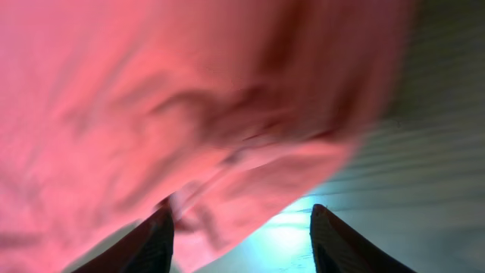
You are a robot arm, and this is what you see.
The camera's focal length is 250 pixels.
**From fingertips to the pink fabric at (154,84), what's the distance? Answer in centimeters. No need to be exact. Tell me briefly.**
Roughly 11 centimetres.

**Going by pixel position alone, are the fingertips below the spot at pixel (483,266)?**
No.

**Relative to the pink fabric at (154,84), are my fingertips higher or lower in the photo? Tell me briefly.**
In the photo, the fingertips appear lower than the pink fabric at (154,84).

